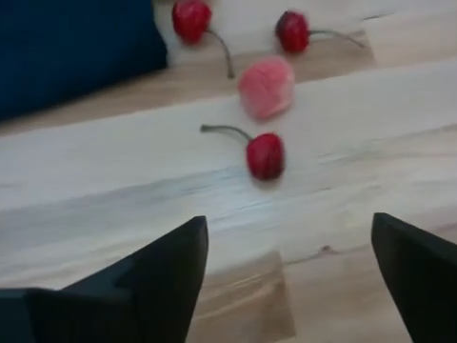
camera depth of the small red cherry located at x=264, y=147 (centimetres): 15.1
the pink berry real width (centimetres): 3.0
